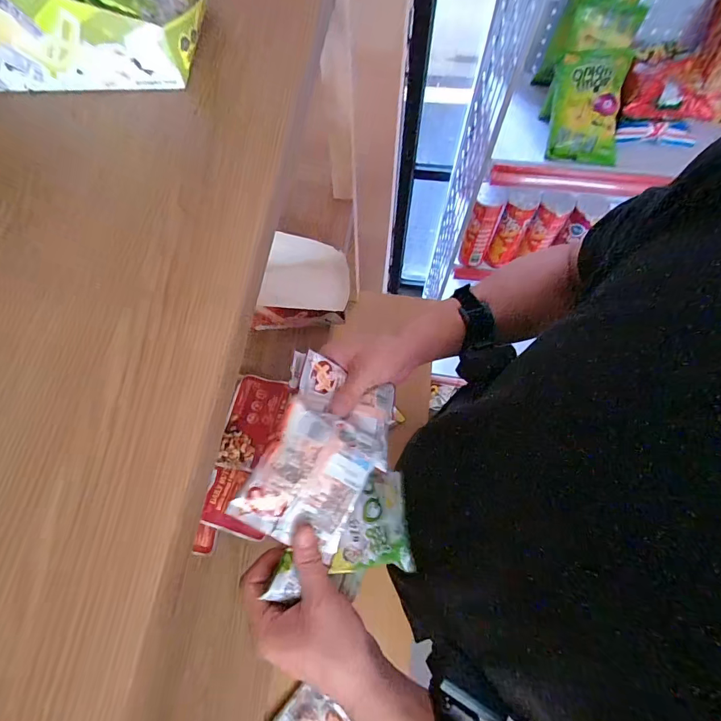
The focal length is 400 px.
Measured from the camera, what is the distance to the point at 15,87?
301mm

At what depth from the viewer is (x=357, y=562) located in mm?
367

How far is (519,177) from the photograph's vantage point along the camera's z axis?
2.536 ft

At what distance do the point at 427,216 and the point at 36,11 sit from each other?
5.816ft

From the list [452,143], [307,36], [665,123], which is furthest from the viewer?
[452,143]

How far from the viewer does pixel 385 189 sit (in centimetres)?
141.3

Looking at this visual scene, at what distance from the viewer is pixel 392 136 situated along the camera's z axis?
4.118 ft

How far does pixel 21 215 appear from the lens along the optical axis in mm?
262

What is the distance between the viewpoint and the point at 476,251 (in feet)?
3.29

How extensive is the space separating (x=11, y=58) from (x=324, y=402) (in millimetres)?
350

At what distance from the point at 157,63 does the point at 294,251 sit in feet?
1.10

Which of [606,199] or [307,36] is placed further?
[606,199]

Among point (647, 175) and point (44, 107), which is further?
point (647, 175)

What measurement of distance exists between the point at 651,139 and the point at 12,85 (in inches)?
36.74

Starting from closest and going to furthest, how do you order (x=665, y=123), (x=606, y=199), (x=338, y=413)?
(x=338, y=413) < (x=665, y=123) < (x=606, y=199)

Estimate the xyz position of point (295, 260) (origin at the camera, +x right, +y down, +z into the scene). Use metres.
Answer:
(-0.101, -0.156, 0.634)

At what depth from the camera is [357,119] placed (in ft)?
3.82

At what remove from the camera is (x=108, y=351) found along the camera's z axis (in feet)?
0.79

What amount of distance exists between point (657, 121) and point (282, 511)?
90.6 centimetres

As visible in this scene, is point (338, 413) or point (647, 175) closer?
point (338, 413)

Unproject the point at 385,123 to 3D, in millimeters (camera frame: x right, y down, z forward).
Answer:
(75, -706, 1206)

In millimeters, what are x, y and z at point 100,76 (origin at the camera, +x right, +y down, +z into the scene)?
(-190, -207, 295)

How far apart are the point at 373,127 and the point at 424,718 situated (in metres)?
1.32
